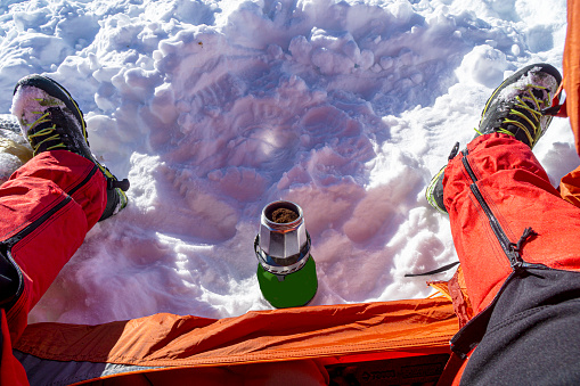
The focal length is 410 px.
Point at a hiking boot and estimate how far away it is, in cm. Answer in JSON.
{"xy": [512, 114], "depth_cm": 60.4}
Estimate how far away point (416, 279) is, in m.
0.510
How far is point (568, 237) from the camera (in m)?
0.349
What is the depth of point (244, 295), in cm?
51.1
